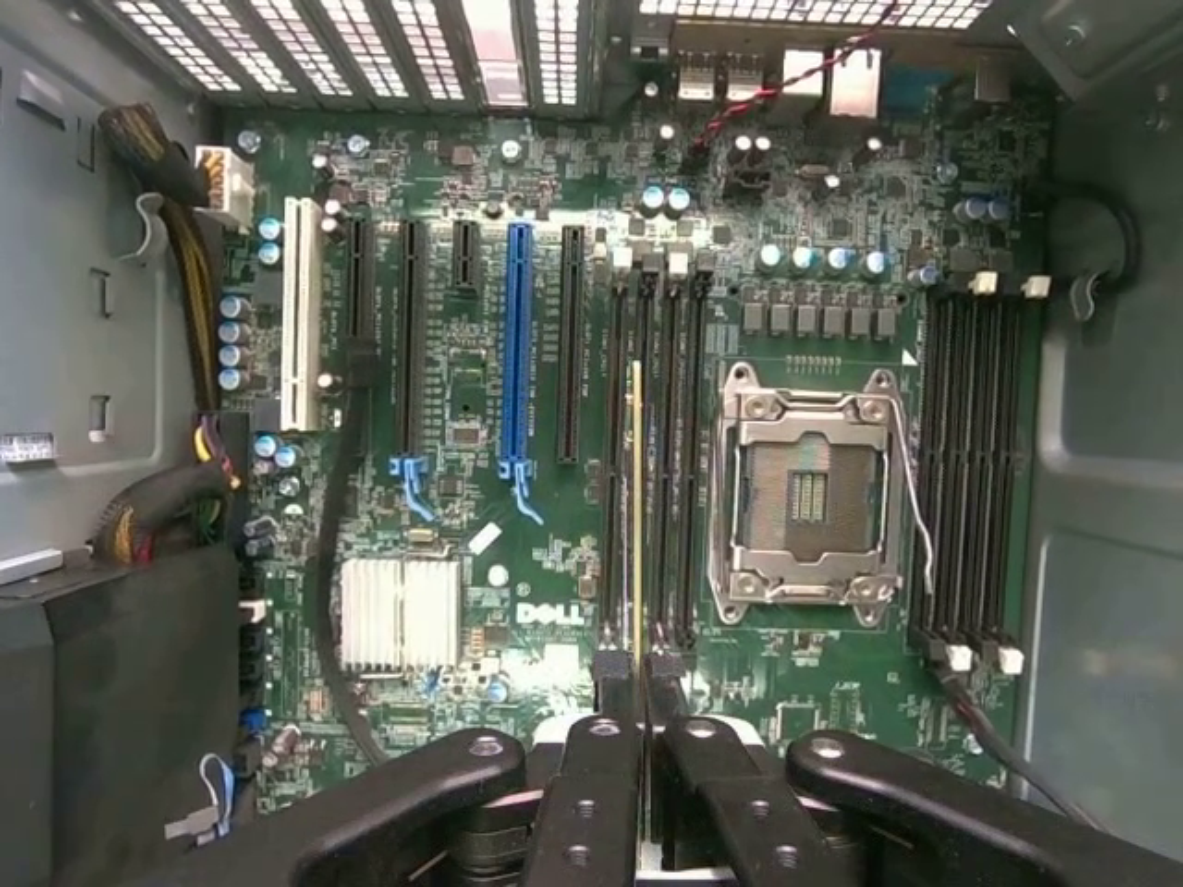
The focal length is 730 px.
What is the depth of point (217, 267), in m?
0.274
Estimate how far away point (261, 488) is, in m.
0.283
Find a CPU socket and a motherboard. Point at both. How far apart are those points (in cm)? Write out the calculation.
CPU socket: pixel (806, 472), depth ~ 28.5 cm
Motherboard: pixel (655, 425), depth ~ 28.4 cm
Offset across the image ~ 6.2 cm
Depth offset = 28.5 - 28.4 = 0.1 cm
Distance = sqrt(offset across the image**2 + depth offset**2) = sqrt(6.2**2 + 0.1**2) = 6.2 cm
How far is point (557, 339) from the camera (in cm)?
28.3
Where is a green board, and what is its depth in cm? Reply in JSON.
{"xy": [795, 669], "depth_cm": 29.2}
